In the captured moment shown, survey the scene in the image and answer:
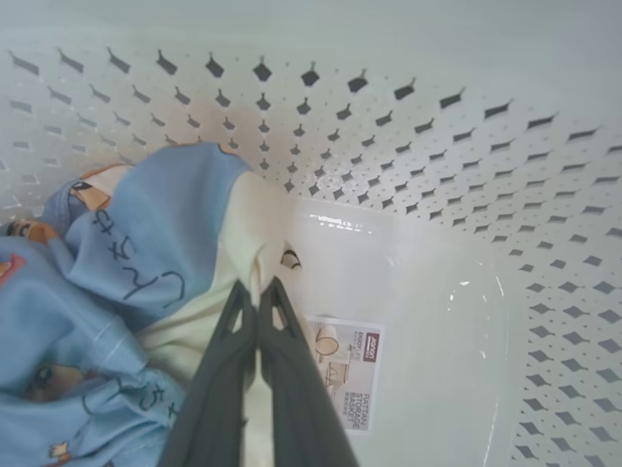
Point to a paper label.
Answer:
[345,372]

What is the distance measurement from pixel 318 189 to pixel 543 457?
0.147 metres

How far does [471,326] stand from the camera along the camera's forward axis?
7.19 inches

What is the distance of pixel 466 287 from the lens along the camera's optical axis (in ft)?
0.594

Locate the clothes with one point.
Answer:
(101,295)

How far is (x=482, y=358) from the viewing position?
0.591ft

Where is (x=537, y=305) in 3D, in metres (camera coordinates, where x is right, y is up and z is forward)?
(0.093, -0.030, 0.150)

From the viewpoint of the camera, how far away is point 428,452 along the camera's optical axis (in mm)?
190

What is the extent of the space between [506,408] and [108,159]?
0.704 ft

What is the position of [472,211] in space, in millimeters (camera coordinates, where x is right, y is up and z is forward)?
(65, 9, 146)

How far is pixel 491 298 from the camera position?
0.558 ft

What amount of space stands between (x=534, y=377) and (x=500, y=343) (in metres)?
0.019

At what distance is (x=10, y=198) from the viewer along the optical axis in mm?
130

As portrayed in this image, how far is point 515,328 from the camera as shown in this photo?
0.537 ft

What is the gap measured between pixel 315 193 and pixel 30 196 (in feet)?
0.431

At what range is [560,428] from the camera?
144mm
